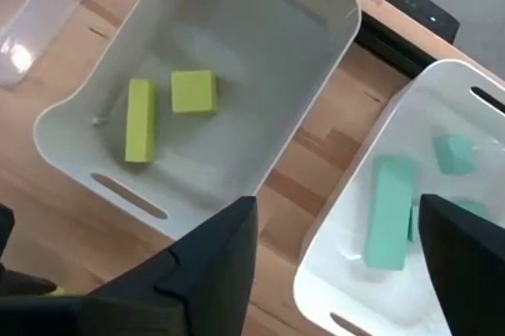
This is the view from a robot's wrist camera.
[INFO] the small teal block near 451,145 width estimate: 3 cm.
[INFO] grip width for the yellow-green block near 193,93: 3 cm.
